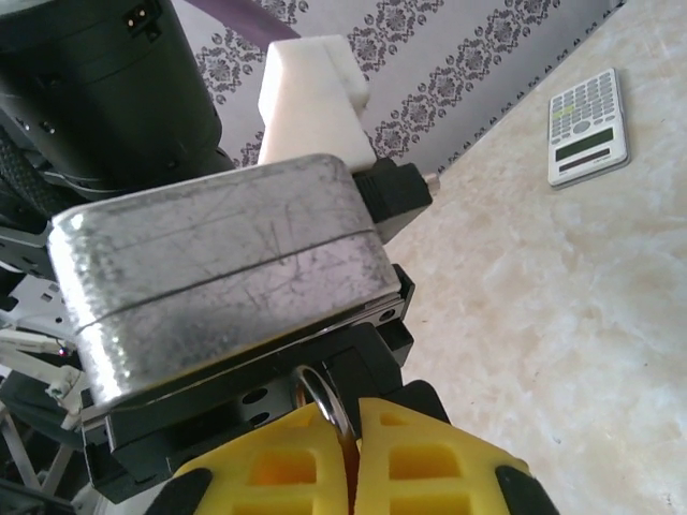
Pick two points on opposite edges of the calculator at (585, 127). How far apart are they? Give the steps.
True size ≈ 8.3 cm
Edge pixels: (548, 133), (624, 122)
Size in the image = √((624 - 548)² + (133 - 122)²) = 77 px
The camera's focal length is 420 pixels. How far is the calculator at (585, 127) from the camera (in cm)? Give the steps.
Distance = focal length × true size / size in the image = 420 × 8.3 / 77 = 45.3 cm
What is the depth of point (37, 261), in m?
0.180
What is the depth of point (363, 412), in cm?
8.2
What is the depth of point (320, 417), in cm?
8.1
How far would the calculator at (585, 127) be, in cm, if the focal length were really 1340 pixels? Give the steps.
Distance = focal length × true size / size in the image = 1340 × 8.3 / 77 = 144.4 cm
